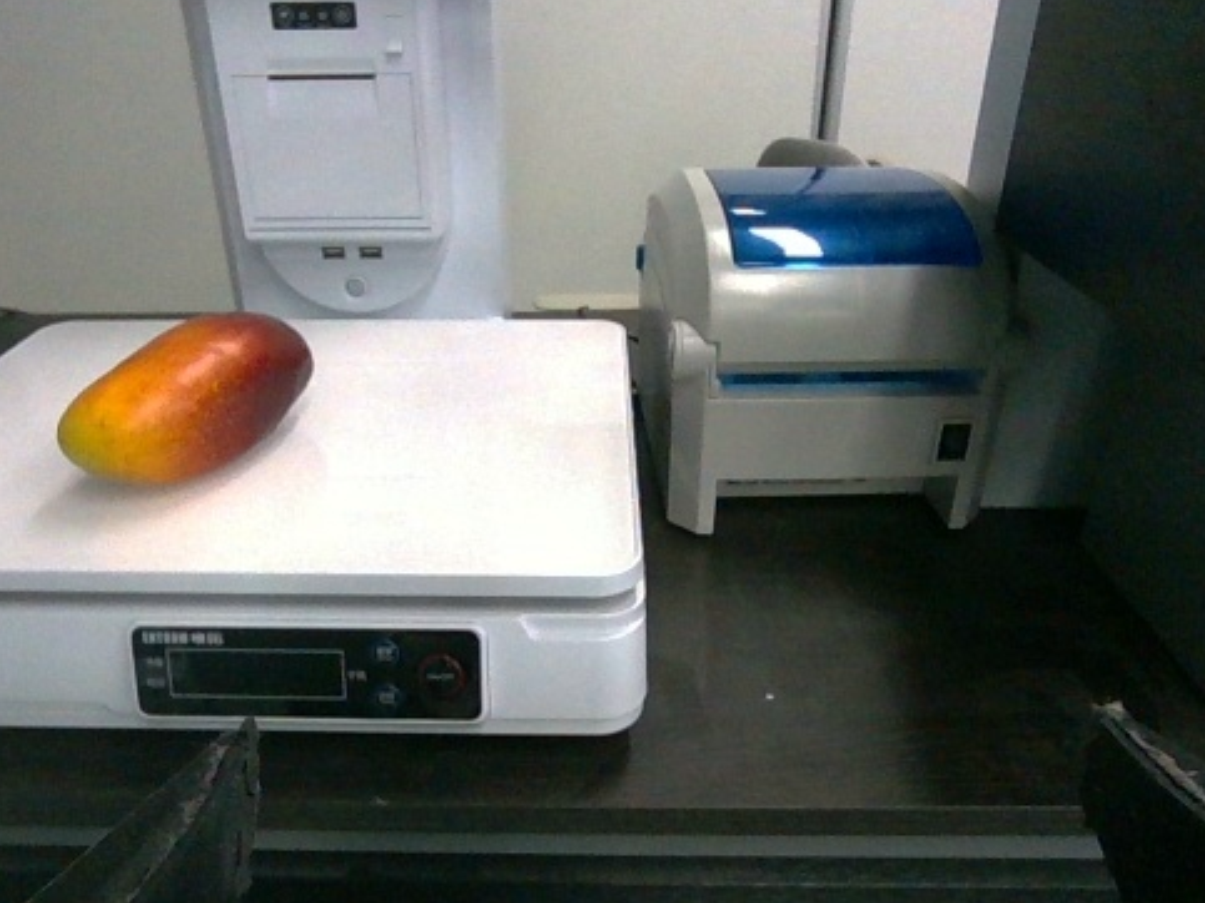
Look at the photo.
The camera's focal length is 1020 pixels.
1. How far would I have to move to get from the label printer to the scale in a straight line? Measure in millimeters. Answer in JSON.
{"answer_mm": 201}
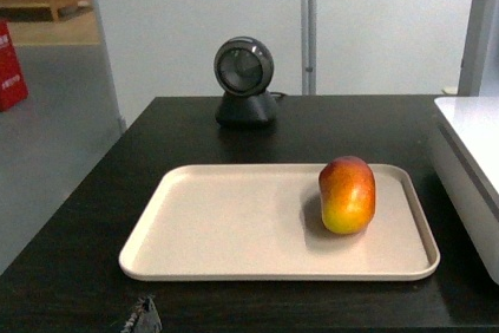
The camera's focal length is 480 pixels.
2. How far would I have to move to get from the dark checkout counter to the round black scanner in a straight line? Measure in millimeters. Answer in JSON.
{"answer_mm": 397}
